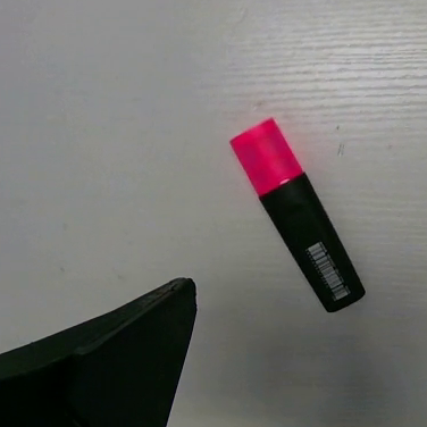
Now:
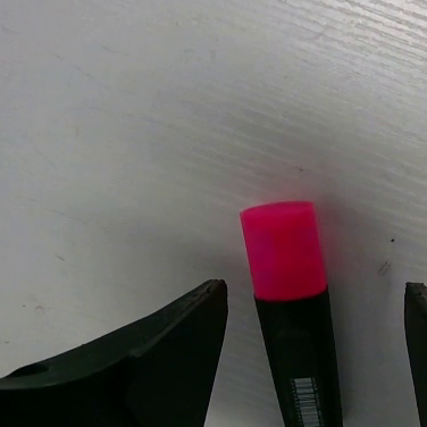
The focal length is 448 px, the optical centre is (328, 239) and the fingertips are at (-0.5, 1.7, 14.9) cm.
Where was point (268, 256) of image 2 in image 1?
[255, 160]
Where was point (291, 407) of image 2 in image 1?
[314, 273]
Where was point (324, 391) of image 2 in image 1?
[333, 251]
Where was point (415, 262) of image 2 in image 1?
[359, 138]
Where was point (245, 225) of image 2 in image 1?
[235, 147]
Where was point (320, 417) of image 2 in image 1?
[339, 274]
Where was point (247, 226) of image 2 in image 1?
[235, 148]
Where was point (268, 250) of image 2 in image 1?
[254, 156]
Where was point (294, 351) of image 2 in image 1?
[299, 223]
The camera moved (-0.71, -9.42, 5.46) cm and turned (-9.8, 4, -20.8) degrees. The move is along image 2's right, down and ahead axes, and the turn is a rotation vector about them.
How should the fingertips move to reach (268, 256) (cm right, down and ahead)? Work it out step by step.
Match in image 1: (255, 160)
Lens distortion: small
Without the rotation = (255, 160) rotated by (9.8, -4, 20.8) degrees = (268, 49)
Parallax in y = 49 - 256 = -207 px
Pixels from centre = 49 - 239 = -190 px
Depth = (focal length · move down - pixels from centre · move ahead) / parallax = (448 · (-9.42) - (-190) · 5.46) / (-207) = (-4220.16 - (-1037.4)) / (-207) = -3182.76 / (-207) = 15.4 cm
Right of the camera = (x - centre x) · depth / focal length = (268 - 328) · 15.4 / 448 = -2.1 cm
Down from the camera = (y - centre y) · depth / focal length = (256 - 239) · 15.4 / 448 = 0.6 cm
Offset = (right, down, depth) - fingertips = (-2.1, 0.6, 15.4) - (-0.5, 1.7, 14.9) = (-1.6, -1.1, 0.5) cm
Is that point where the fingertips would close? maybe
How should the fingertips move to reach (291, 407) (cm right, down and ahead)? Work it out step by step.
Match in image 1: (314, 273)
Lens distortion: small
Without the rotation = (314, 273) rotated by (9.8, -4, 20.8) degrees = (286, 185)
Parallax in y = 185 - 407 = -222 px
Pixels from centre = 185 - 239 = -54 px
Depth = (focal length · move down - pixels from centre · move ahead) / parallax = (448 · (-9.42) - (-54) · 5.46) / (-222) = (-4220.16 - (-294.84)) / (-222) = -3925.32 / (-222) = 17.7 cm
Right of the camera = (x - centre x) · depth / focal length = (291 - 328) · 17.7 / 448 = -1.5 cm
Down from the camera = (y - centre y) · depth / focal length = (407 - 239) · 17.7 / 448 = 6.6 cm
Offset = (right, down, depth) - fingertips = (-1.5, 6.6, 17.7) - (-0.5, 1.7, 14.9) = (-1.0, 4.9, 2.8) cm
Is that point where the fingertips would close? no
